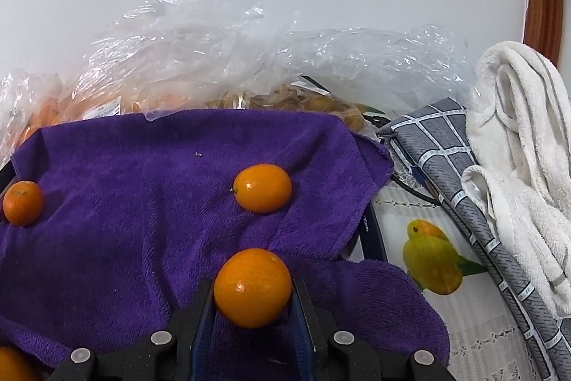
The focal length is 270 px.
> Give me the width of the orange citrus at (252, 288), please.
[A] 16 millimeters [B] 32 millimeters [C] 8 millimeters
[B] 32 millimeters
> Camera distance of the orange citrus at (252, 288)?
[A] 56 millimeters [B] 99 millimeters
[B] 99 millimeters
